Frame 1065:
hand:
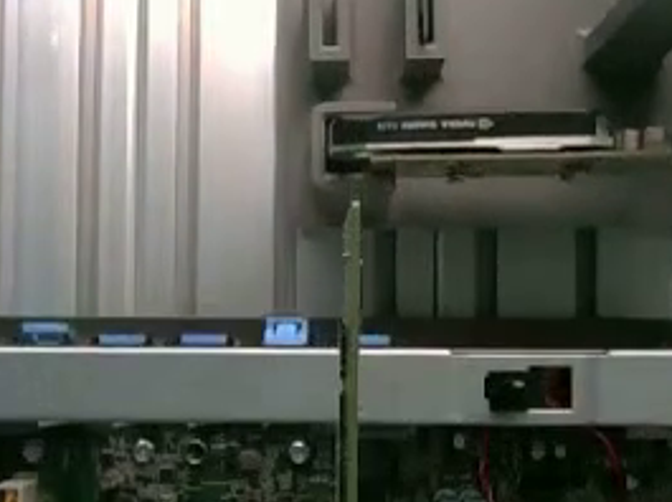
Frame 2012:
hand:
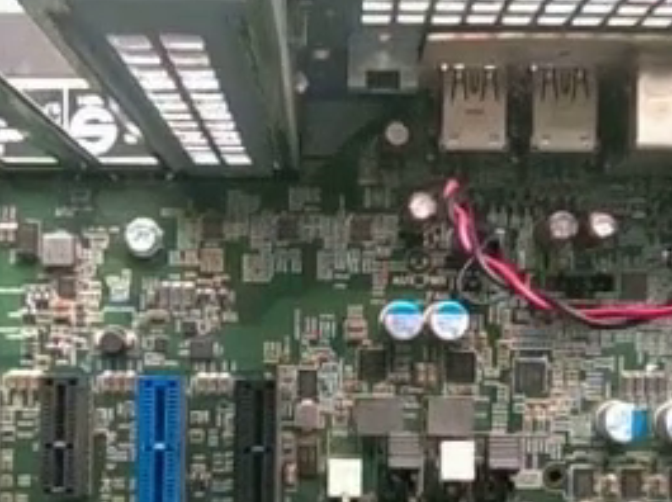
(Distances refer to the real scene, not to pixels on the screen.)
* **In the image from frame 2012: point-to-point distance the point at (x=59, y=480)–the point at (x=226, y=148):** 8 cm.
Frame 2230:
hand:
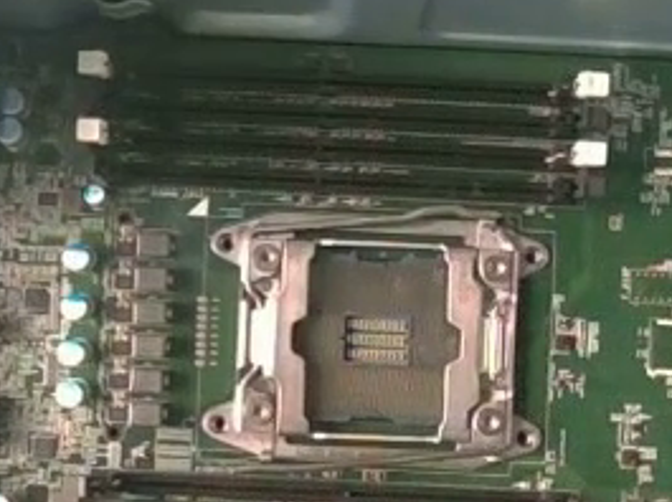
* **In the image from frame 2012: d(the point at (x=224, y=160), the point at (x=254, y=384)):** 5 cm.
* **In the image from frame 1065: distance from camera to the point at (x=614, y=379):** 23 cm.
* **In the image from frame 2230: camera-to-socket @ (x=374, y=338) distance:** 31 cm.
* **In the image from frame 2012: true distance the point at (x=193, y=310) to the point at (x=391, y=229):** 5 cm.
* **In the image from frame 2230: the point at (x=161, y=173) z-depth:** 31 cm.
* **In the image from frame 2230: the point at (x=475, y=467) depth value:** 30 cm.
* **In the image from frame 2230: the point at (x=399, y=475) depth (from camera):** 30 cm.
